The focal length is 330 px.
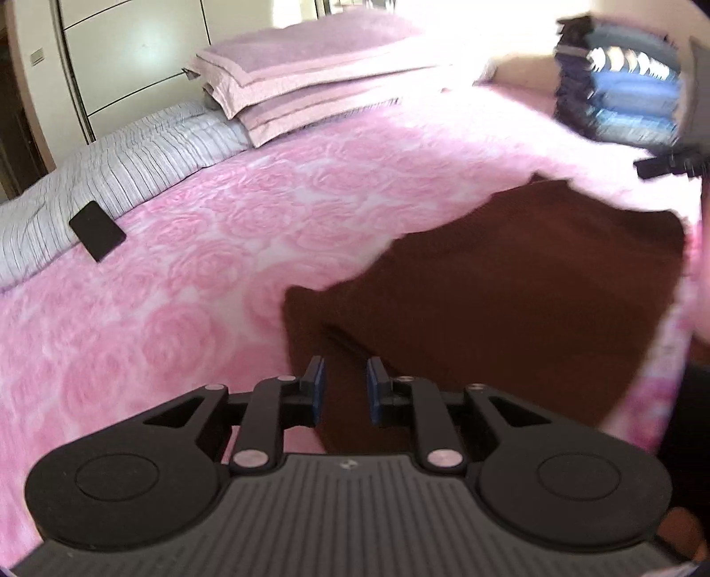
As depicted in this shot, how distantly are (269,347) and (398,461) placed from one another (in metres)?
0.235

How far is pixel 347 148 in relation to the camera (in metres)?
0.642

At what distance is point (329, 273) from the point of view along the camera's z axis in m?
0.351

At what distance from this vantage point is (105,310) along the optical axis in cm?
36.1

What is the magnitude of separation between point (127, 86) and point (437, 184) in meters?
2.126

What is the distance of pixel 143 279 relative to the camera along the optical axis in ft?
1.315

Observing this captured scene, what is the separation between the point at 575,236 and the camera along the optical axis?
0.982 feet

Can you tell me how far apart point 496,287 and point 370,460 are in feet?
0.781

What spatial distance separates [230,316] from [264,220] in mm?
190

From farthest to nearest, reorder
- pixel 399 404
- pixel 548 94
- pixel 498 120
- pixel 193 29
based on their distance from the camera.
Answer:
pixel 193 29, pixel 548 94, pixel 498 120, pixel 399 404

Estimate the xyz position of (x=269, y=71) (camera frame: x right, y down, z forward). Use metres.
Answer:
(-0.204, -0.564, 0.700)

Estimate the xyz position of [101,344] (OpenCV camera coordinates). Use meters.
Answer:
(-0.294, 0.064, 0.311)

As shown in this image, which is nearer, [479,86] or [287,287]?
[287,287]

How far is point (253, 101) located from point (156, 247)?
470mm

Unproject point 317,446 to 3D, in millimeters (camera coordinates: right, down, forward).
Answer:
(-20, 101, 199)

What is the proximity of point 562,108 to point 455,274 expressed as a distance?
0.894 metres

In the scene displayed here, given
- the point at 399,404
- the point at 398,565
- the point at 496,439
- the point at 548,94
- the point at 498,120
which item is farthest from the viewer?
the point at 548,94

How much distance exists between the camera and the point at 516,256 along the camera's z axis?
0.288m

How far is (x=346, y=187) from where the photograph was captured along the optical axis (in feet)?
1.654

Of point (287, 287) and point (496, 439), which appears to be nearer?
point (496, 439)

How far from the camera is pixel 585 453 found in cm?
5.2

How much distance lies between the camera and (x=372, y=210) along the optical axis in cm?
44.1

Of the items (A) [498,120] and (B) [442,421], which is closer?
(B) [442,421]
